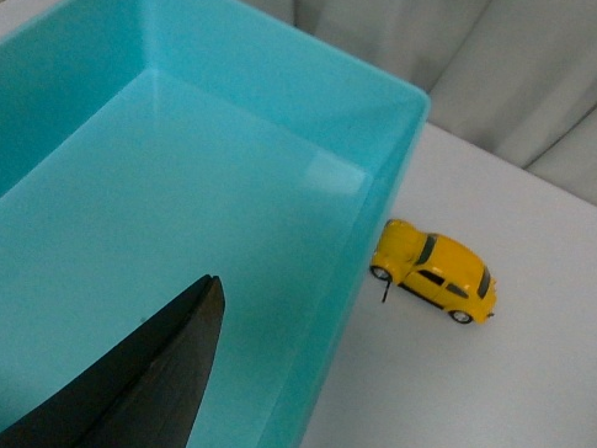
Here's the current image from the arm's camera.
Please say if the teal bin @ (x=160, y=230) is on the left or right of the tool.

Left.

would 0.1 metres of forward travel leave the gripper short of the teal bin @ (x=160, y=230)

Yes.

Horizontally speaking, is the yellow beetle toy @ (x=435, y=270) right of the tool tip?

Yes.

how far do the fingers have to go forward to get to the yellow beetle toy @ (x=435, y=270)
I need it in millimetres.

Approximately 196 millimetres.

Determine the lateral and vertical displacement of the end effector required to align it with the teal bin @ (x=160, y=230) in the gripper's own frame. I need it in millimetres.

Left 155 millimetres and down 136 millimetres.

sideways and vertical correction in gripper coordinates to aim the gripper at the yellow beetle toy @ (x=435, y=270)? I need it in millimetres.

Right 39 millimetres and down 167 millimetres.

